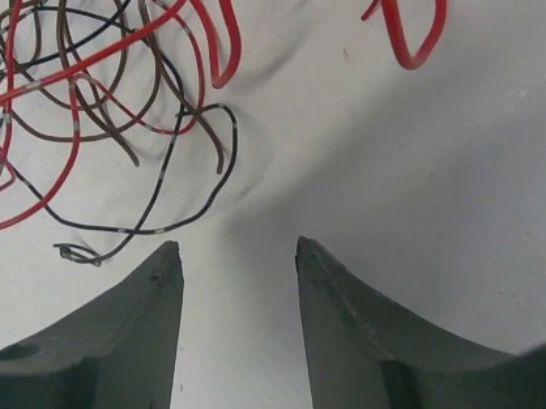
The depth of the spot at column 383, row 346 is 7.4 cm.
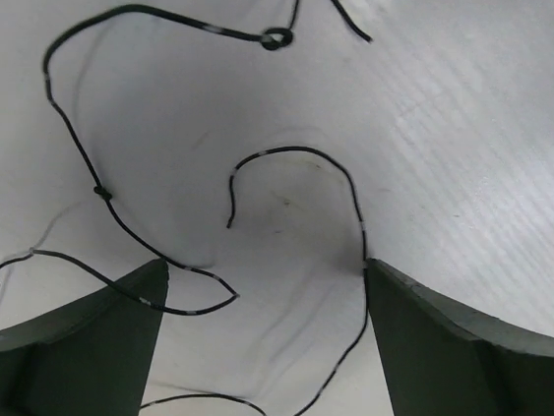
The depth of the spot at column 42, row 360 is 6.6 cm.
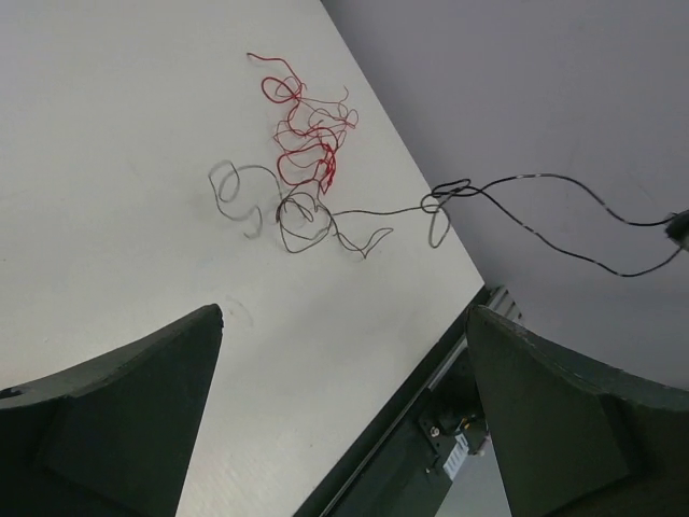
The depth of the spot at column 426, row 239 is 77.9 cm.
